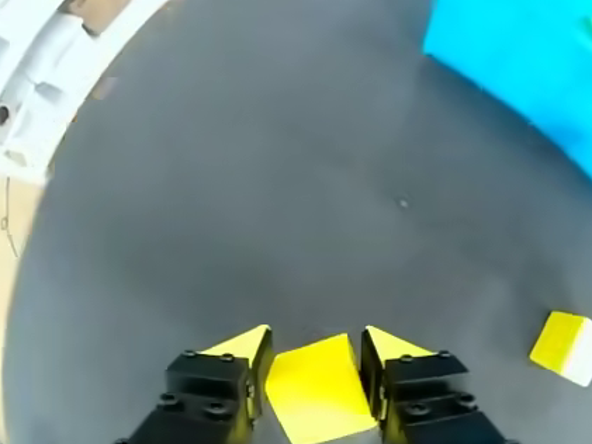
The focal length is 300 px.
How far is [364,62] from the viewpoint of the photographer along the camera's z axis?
143mm

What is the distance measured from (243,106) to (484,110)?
0.435 ft

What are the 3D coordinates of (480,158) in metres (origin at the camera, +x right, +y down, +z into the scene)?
(0.094, -0.033, 0.129)

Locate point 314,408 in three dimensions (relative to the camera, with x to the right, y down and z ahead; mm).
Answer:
(6, 76, 104)

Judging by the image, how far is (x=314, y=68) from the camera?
146mm

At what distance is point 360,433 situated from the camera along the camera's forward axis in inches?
4.79

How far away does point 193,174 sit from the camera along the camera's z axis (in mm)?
148

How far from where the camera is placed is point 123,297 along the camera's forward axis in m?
0.147

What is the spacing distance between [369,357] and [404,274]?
43 millimetres

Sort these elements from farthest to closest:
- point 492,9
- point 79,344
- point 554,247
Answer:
point 79,344, point 554,247, point 492,9

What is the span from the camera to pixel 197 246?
0.144 meters

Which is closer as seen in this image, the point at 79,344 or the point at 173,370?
the point at 173,370

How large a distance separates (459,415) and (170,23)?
0.871ft

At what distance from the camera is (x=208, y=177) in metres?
0.147

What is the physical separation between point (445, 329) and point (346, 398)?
0.059 meters

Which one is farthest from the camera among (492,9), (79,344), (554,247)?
(79,344)

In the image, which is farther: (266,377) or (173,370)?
(266,377)

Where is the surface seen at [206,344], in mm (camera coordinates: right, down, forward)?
(-47, 63, 138)

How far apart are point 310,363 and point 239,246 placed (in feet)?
0.209

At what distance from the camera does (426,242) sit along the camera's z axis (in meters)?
0.129

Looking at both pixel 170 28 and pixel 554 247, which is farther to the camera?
pixel 170 28

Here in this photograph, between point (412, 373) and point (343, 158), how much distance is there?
0.099m

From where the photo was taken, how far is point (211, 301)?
0.140m
